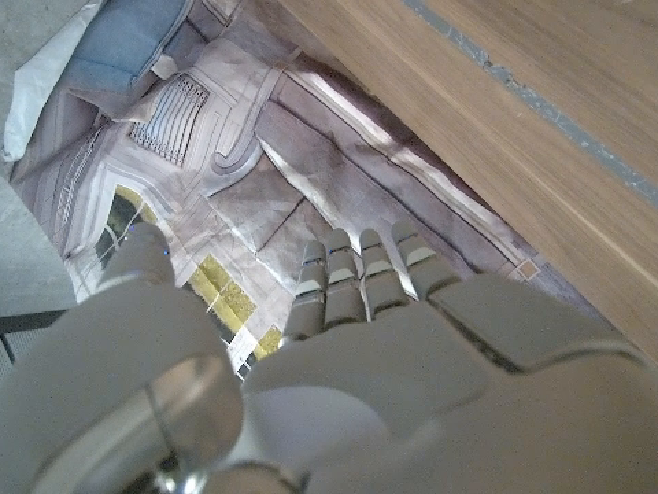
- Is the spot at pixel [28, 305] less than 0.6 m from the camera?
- No
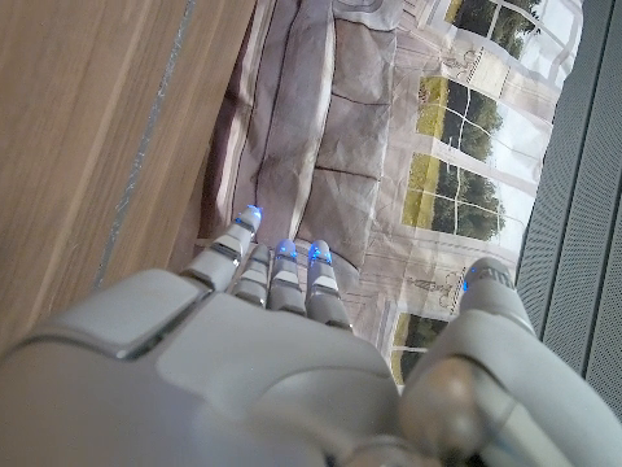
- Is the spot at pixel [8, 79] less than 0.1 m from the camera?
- No
